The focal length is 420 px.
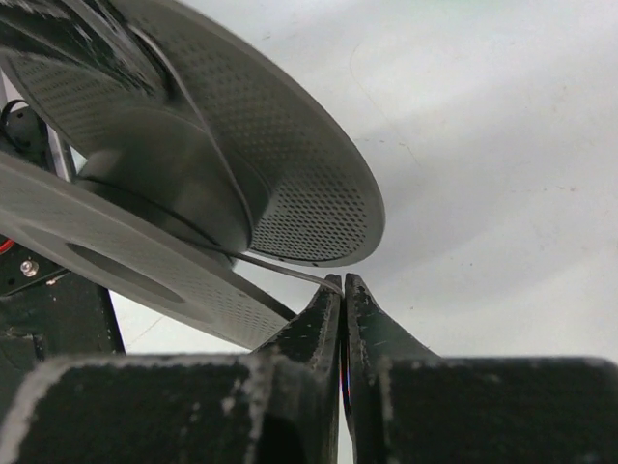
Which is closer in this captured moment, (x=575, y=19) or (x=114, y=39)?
(x=114, y=39)

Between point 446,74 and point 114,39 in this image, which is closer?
point 114,39

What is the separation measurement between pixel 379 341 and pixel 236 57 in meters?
0.096

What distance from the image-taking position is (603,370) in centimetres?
3.2

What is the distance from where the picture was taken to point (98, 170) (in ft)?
0.554

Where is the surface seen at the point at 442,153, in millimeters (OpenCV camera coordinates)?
(132, -77, 398)

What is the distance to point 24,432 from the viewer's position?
34 mm

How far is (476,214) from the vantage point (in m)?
0.371

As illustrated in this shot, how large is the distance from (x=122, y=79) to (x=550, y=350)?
34.7 cm

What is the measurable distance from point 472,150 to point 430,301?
0.518ft

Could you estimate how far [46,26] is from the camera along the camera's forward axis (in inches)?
5.63

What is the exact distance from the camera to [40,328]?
0.379 metres

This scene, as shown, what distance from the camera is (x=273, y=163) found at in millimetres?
170

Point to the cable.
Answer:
[285, 272]

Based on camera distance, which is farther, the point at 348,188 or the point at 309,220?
the point at 309,220

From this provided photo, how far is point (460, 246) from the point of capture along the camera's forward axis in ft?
1.187

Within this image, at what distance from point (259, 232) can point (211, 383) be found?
199mm

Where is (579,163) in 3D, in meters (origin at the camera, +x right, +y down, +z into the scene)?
(0.261, -0.066, 0.377)
